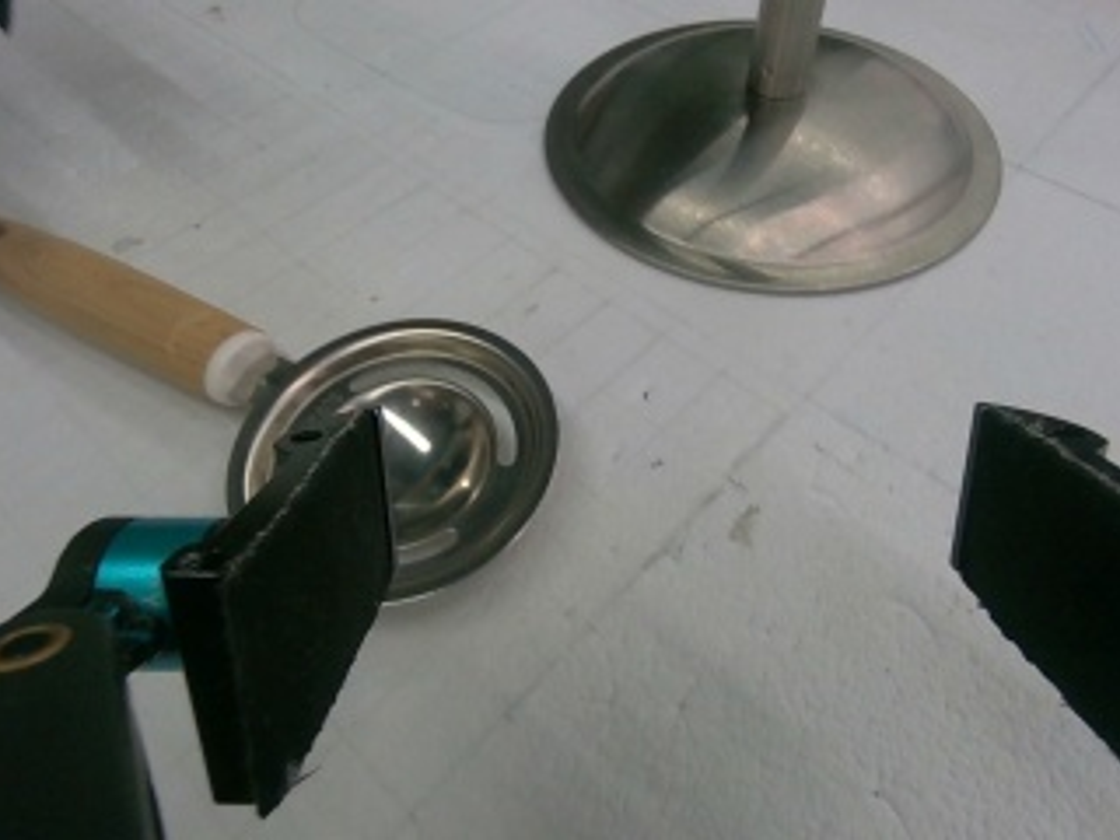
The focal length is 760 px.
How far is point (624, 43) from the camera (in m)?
0.28
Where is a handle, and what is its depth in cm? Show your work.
Pixel: (106, 302)
Opposite edges: (85, 335), (121, 263)
Size in the image = sqrt((121 - 85)^2 + (335 - 263)^2) = 80 px
True size: about 2.1 cm
Depth = focal length * true size / size in the image = 760 * 2.1 / 80 = 19.9 cm
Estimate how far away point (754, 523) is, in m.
0.17
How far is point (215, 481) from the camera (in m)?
0.18
